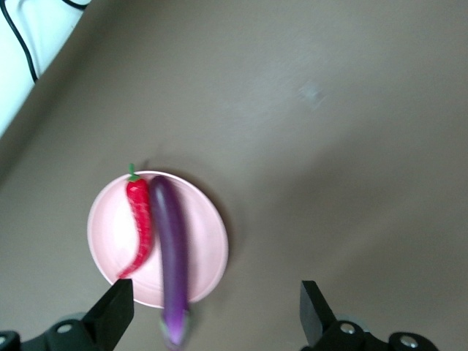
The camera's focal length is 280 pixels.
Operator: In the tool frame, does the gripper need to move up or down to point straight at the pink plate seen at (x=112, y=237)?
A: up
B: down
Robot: B
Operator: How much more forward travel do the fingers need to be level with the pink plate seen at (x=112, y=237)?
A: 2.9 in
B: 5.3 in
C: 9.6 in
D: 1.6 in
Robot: C
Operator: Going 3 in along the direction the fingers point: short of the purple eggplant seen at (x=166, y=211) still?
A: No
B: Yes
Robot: B
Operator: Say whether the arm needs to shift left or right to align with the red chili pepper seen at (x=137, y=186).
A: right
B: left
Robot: B
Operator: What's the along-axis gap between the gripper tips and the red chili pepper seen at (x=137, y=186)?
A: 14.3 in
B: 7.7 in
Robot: B
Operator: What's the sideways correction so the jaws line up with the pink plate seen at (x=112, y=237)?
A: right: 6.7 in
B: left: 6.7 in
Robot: B
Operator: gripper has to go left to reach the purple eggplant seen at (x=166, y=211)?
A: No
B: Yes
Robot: B
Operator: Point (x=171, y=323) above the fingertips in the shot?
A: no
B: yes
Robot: A
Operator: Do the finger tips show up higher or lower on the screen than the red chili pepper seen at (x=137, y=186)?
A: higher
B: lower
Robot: B
